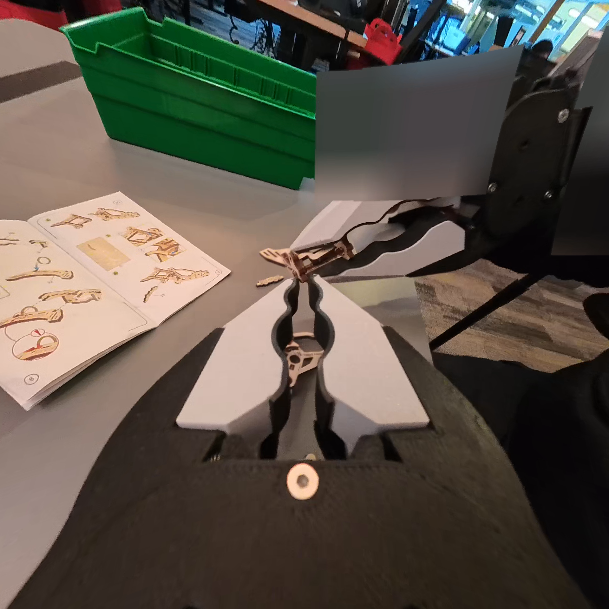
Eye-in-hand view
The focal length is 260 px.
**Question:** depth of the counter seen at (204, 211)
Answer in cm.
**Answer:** Depth: 31.1 centimeters.

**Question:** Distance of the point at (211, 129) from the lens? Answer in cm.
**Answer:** Roughly 32.7 centimeters.

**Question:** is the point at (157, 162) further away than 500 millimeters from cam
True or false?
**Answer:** false

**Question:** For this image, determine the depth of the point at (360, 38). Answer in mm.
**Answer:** Around 1202 millimeters.

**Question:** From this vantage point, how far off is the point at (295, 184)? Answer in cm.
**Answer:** Close to 39.1 centimeters.

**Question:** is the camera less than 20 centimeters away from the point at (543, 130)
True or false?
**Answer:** true

